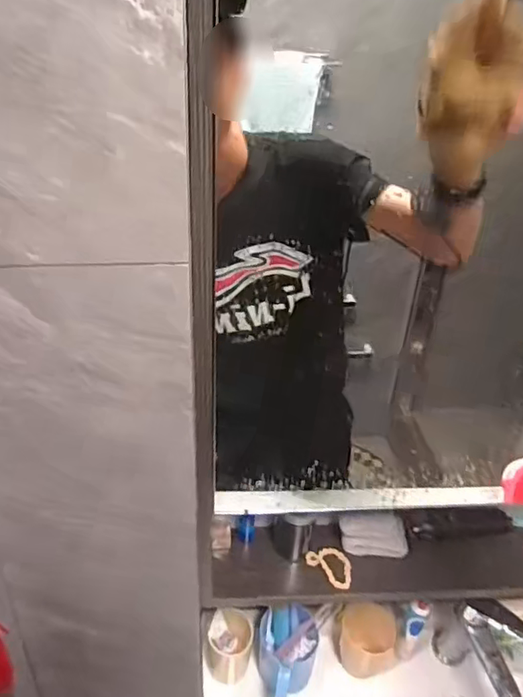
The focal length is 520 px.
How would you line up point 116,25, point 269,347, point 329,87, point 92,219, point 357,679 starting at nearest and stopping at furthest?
point 116,25 → point 92,219 → point 357,679 → point 269,347 → point 329,87

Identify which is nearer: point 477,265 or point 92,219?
point 92,219

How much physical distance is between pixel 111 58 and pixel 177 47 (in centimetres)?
3.6

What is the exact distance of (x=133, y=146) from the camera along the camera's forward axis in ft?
0.969

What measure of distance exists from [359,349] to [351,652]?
1.381m

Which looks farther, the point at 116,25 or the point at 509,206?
the point at 509,206

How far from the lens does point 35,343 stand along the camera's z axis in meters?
0.362

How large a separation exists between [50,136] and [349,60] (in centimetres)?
139.1

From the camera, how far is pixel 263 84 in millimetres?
1415

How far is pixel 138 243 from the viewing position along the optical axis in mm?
330

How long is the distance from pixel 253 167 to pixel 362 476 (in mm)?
1673

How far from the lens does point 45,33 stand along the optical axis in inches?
9.93

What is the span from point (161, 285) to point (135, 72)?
133 mm

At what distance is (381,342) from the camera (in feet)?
7.081

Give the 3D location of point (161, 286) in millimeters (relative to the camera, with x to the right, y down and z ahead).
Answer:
(-69, -43, 347)

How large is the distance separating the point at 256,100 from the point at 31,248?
1298 millimetres

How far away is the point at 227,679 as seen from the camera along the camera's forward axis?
838 mm

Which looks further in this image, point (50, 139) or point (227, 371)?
point (227, 371)

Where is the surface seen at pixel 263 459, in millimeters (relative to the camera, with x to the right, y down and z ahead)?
(-1, 209, 1045)

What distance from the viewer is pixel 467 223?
792 millimetres

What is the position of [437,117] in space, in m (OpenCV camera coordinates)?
(0.160, -0.214, 0.478)

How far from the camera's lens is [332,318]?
1024 millimetres

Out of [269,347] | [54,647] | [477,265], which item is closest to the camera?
[54,647]
